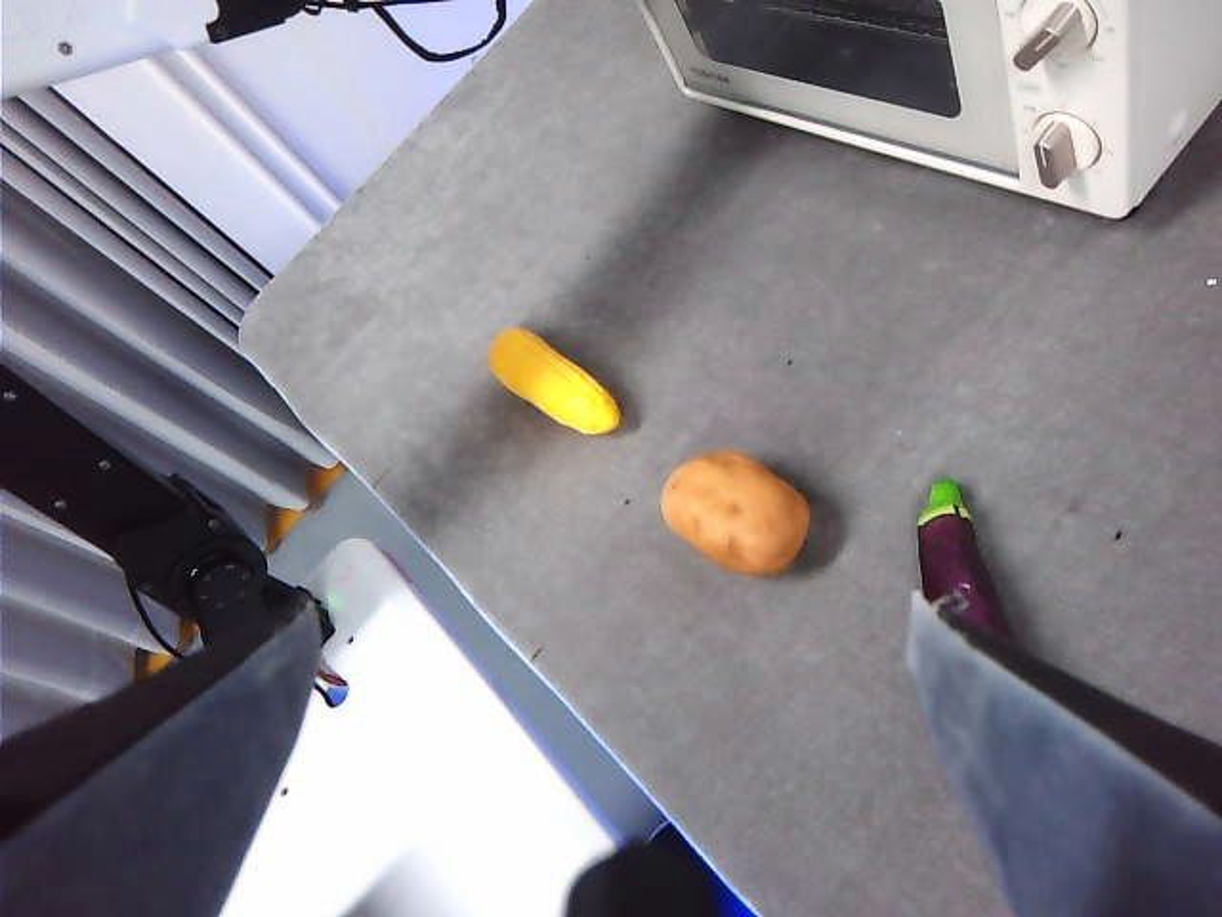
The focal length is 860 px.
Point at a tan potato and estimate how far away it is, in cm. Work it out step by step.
Position in the image: (728, 505)
Edge pixels: (677, 468), (797, 554)
Size in pixels = sqrt((797 - 677)^2 + (554 - 468)^2) = 148 px
Physical size: about 8.4 cm
Distance = focal length * physical size / size in pixels = 860 * 8.4 / 148 = 48.8 cm
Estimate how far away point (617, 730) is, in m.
0.493
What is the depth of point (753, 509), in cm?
46.1
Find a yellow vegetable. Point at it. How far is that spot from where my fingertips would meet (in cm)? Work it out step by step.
Where the fingertips would meet: pixel (625, 622), depth: about 13.4 cm
Yellow vegetable: pixel (524, 362), depth: about 61.7 cm
Ahead = object depth - fingertip depth = 61.7 - 13.4 = 48.3 cm
Right of the fingertips: about -7.3 cm
Down from the fingertips: about -9.3 cm
Distance = sqrt(ahead^2 + right^2 + down^2) = sqrt(48.3^2 + (-7.3)^2 + (-9.3)^2) = 49.7 cm
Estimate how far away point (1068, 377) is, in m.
0.475
